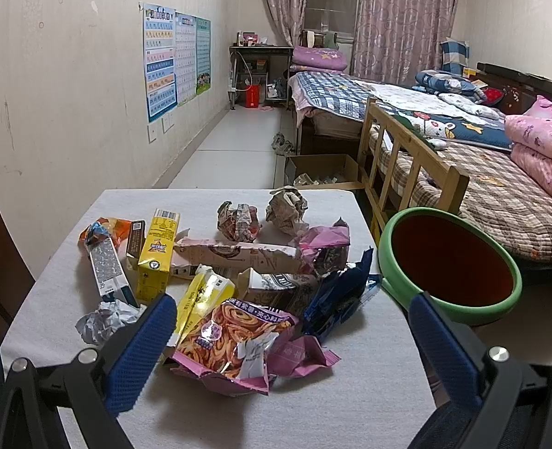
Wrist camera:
1. Depth estimate for the white table seen at column 258, row 433, please. In cm, please. No need to be exact. Format: JSON
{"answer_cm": 21}
2. Depth estimate for the cardboard box seen at column 322, row 171, please. In cm, please. No need to be exact. Format: JSON
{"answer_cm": 125}
3. Depth estimate for the blue-white carton seen at column 108, row 269, please. In cm, please. No need to be exact. Format: JSON
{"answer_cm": 30}
4. Depth estimate for the spot at column 387, row 161, please. In cm, please. No need to be exact. Format: JSON
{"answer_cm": 88}
5. Depth estimate for the pink snack bag seen at column 234, row 347, please. In cm, please. No need to be exact. Format: JSON
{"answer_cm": 23}
6. Depth estimate for the yellow carton seen at column 155, row 255, please. In cm, please. No need to be exact. Format: JSON
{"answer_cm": 30}
7. I'm trying to figure out if the spot at column 124, row 362 or the green-rimmed bin seen at column 449, row 266 is closer to the camera. Which? Format: JSON
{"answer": "spot at column 124, row 362"}
